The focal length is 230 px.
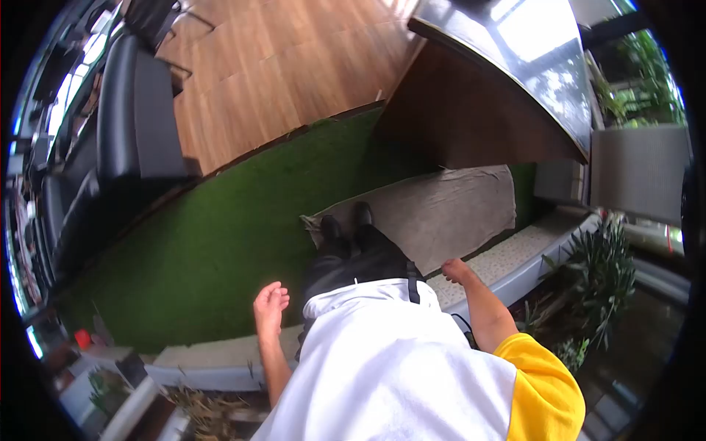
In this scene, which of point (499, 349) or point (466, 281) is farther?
point (466, 281)

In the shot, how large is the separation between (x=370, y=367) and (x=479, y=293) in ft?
1.08

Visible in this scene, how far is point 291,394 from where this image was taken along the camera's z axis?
0.22 meters

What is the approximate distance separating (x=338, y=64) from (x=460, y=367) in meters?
1.47

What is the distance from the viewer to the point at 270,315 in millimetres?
425

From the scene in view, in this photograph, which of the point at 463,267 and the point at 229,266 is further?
the point at 229,266

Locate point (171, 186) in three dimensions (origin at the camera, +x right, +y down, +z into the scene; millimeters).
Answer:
(-1195, -174, 1117)

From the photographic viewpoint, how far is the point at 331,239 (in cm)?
124.7

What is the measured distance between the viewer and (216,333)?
51.65 inches

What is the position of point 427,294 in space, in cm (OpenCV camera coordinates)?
(16.7, 18.6, 48.1)

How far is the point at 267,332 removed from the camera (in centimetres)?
40.0

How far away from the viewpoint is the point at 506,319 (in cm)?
32.1

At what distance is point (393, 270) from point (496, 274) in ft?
3.02

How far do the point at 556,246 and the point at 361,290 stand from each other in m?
1.21

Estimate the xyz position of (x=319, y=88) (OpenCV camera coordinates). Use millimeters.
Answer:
(-208, -732, 1176)

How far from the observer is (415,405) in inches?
5.95

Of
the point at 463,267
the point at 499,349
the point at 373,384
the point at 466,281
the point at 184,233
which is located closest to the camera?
the point at 373,384

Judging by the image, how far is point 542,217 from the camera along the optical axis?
53.11 inches

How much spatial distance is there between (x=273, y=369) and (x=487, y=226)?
149.7 centimetres

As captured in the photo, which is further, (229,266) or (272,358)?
(229,266)

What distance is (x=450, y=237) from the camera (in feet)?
4.38

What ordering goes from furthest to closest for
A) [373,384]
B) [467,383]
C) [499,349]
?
[499,349], [373,384], [467,383]

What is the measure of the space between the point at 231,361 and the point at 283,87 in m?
1.77
